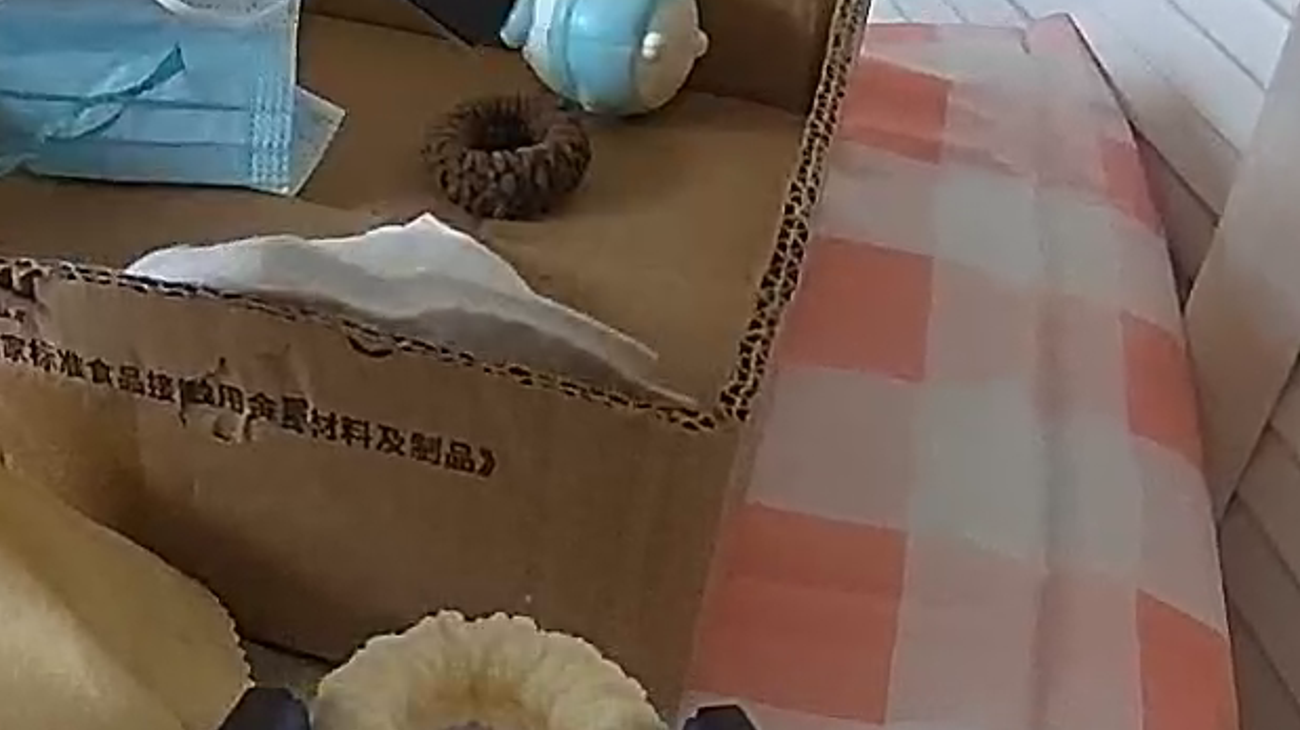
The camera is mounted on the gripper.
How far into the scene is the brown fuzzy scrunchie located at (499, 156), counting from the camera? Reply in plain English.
Somewhere near 0.387 m.
